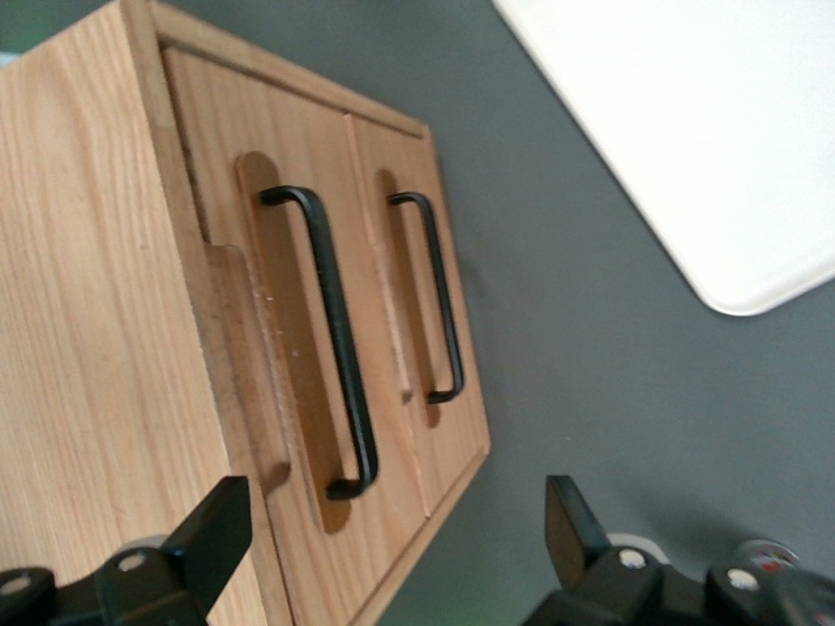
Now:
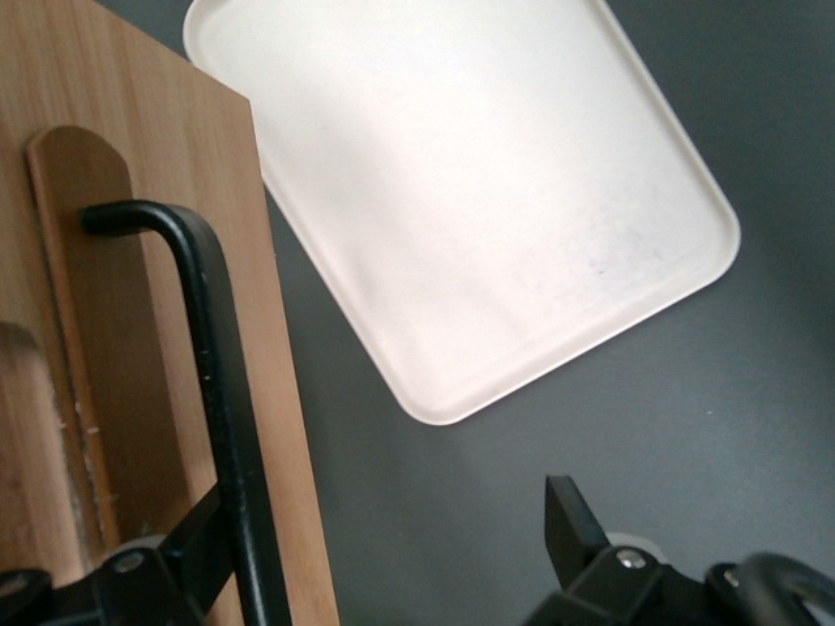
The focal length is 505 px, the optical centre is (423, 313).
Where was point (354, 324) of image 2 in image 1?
[653, 230]
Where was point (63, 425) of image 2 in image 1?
moved
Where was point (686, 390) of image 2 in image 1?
out of view
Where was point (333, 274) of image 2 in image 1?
[633, 185]
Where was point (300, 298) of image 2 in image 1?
[598, 210]
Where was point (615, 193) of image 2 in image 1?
out of view
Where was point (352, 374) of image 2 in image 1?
[649, 277]
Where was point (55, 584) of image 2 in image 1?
on the gripper
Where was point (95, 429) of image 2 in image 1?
moved
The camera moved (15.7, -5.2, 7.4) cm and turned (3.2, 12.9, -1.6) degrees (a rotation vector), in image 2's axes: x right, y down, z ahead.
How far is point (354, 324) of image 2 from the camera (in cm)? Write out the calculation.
In image 1: (653, 230)
Lens distortion: small
With the camera's turn undone = (653, 230) rotated by (-3.2, -12.9, 1.6) degrees = (527, 268)
Disparity in x = 527 - 354 = 173 px
Pixels from centre = 527 - 423 = 104 px
Depth = (focal length * move right - pixels from centre * move ahead) / disparity = (505 * 15.7 - 104 * 7.4) / 173 = (7928.5 - 769.6) / 173 = 7158.9 / 173 = 41.4 cm
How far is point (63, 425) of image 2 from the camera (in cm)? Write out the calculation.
In image 1: it moved, so can't triangulate
Estimated depth: about 12.4 cm
